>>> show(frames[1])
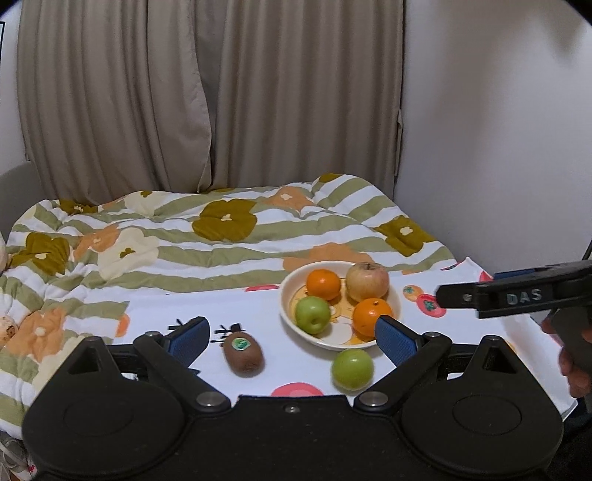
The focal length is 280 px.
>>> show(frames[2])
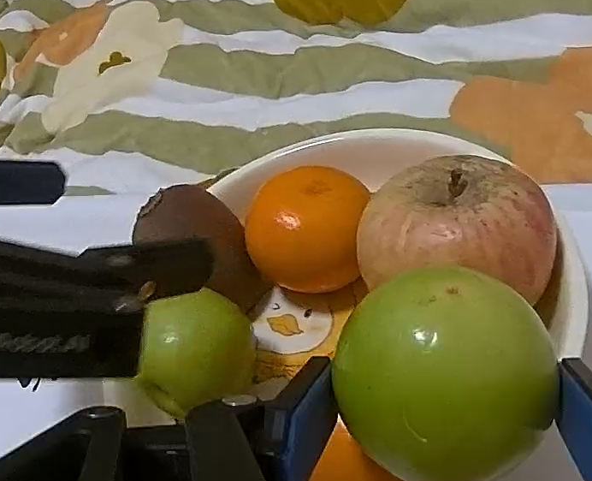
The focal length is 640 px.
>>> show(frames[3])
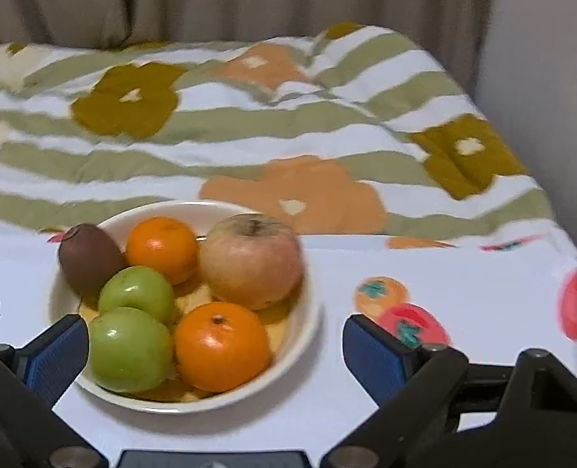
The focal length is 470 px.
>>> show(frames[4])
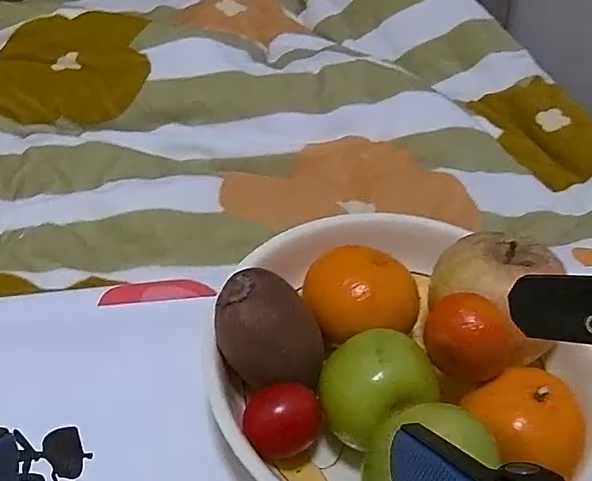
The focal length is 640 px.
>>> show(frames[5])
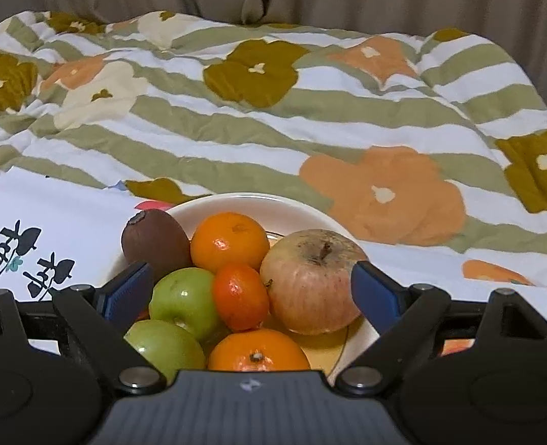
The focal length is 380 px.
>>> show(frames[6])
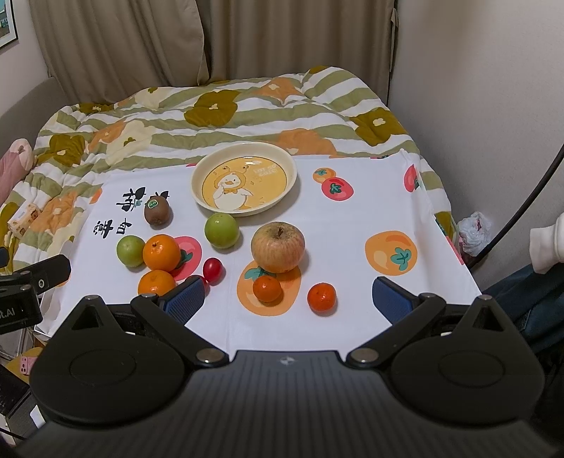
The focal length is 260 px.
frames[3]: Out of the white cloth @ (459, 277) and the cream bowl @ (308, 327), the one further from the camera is the white cloth.
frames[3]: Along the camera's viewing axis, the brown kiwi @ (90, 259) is 12.7 inches out.
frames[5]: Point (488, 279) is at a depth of 11.8 inches.
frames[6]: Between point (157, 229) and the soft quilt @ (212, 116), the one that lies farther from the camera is the soft quilt @ (212, 116).
